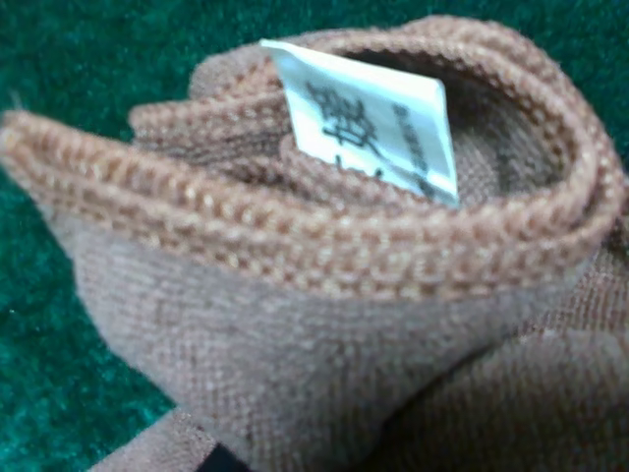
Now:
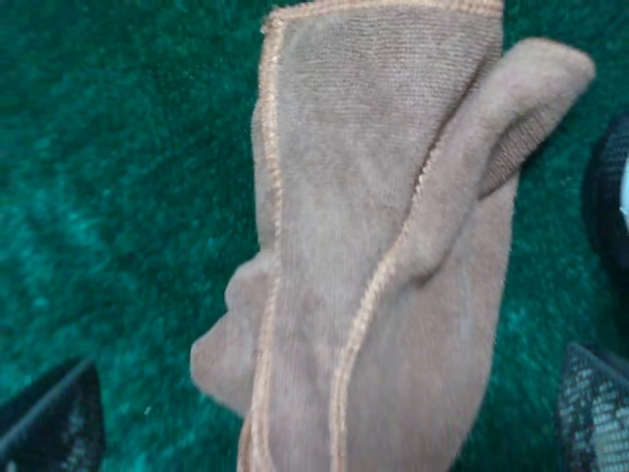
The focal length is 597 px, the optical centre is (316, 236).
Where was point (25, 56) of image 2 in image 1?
out of view
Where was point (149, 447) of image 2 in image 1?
out of view
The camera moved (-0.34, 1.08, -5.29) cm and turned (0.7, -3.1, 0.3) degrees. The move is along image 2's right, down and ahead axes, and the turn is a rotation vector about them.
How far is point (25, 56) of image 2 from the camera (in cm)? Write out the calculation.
In image 1: out of view, so can't triangulate
Depth ~ 21.4 cm
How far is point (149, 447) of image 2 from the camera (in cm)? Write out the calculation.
In image 1: out of view, so can't triangulate
Depth ~ 22.7 cm
